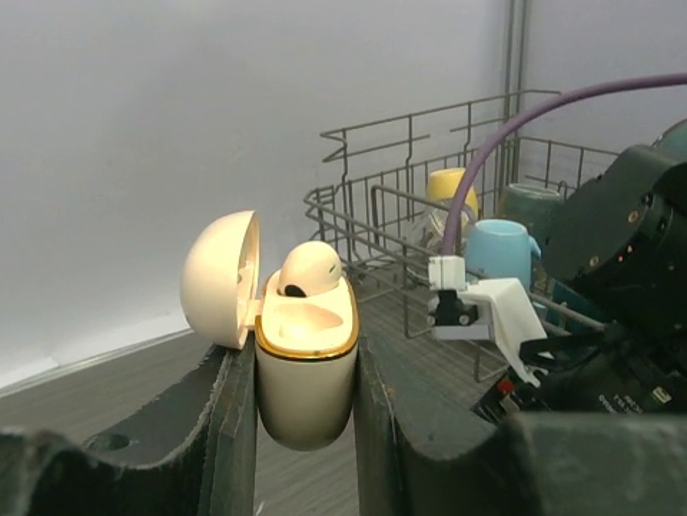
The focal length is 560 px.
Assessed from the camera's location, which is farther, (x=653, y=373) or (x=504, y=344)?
(x=504, y=344)

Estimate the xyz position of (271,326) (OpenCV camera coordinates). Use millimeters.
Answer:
(-16, 15, 121)

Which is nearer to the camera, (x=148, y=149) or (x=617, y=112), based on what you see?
(x=148, y=149)

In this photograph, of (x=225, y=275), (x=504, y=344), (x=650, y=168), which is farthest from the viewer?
(x=504, y=344)

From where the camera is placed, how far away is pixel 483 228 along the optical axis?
64.4cm

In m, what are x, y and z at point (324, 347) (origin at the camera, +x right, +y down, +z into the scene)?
(-0.004, 0.018, 0.114)

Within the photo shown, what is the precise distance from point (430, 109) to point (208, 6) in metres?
0.376

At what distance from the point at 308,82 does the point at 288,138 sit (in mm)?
82

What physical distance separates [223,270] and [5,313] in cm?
65.7

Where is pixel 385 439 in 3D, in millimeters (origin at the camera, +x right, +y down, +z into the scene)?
(5, 24, 73)

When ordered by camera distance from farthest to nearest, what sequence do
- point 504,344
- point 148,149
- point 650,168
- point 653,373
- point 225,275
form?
point 148,149, point 504,344, point 653,373, point 650,168, point 225,275

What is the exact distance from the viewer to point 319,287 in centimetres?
13.7

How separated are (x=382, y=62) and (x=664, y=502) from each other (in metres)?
0.870

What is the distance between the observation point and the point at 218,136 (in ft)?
2.410

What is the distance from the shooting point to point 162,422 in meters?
0.080

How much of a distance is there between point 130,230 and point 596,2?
0.749 metres

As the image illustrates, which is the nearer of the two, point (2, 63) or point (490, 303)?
point (490, 303)

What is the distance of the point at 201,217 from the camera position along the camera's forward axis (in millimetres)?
753

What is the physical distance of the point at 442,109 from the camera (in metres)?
0.899

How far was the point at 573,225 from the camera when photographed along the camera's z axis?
25.1 centimetres

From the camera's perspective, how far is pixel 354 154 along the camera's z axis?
33.31 inches

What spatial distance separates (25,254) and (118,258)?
0.353ft

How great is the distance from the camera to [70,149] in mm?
637
